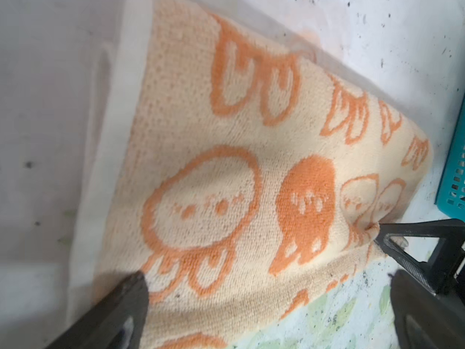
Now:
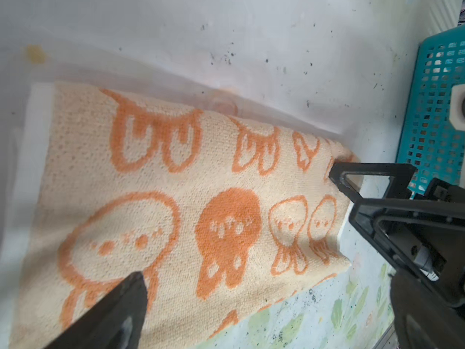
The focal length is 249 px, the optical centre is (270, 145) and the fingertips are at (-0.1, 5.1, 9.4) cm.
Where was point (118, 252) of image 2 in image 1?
[198, 217]
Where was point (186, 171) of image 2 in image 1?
[278, 126]
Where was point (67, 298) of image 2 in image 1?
[144, 263]
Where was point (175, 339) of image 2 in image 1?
[247, 314]
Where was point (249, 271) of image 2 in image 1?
[323, 253]
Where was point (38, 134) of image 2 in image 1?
[135, 49]
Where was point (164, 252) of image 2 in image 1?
[243, 222]
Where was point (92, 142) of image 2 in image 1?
[193, 69]
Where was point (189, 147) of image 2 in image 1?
[288, 95]
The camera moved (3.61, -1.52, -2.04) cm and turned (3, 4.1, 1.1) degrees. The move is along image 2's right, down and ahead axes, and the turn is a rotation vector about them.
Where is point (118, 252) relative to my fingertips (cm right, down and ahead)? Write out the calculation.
In image 1: (198, 217)
Lens distortion: small
Without the rotation = (198, 217) rotated by (-3, -4.1, -1.1) degrees = (178, 235)
Shift in x = 178 − 118 = 60 px
Pixels from centre = 178 − 270 = -92 px
Depth = (focal length × move right − pixels from centre × move ahead) ÷ shift = (249 × 3.61 − (-92) × (-2.04)) ÷ 60 = (898.89 − 187.68) ÷ 60 = 711.21 ÷ 60 = 11.9 cm
Right of the camera ≈ -7.3 cm
Down from the camera ≈ 4.8 cm
From the fingertips = (right, down, depth) − fingertips = (-7.3, 4.8, 11.9) − (-0.1, 5.1, 9.4) = (-7.2, -0.3, 2.5) cm
Between the fingers? no
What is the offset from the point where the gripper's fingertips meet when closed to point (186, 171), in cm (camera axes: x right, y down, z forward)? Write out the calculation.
In image 1: (278, 126)
Lens distortion: small
Without the rotation = (278, 126) rotated by (-3, -4.1, -1.1) degrees = (260, 139)
Shift in x = 260 − 186 = 74 px
Pixels from centre = 260 − 270 = -10 px
Depth = (focal length × move right − pixels from centre × move ahead) ÷ shift = (249 × 3.61 − (-10) × (-2.04)) ÷ 74 = (898.89 − 20.4) ÷ 74 = 878.49 ÷ 74 = 11.9 cm
Right of the camera = (x − centre x) × depth ÷ focal length = (186 − 270) × 11.9 ÷ 249 = -4.0 cm
Down from the camera = (y − centre y) × depth ÷ focal length = (171 − 145) × 11.9 ÷ 249 = 1.2 cm
From the fingertips = (right, down, depth) − fingertips = (-4.0, 1.2, 11.9) − (-0.1, 5.1, 9.4) = (-3.9, -3.9, 2.5) cm
Between the fingers? no
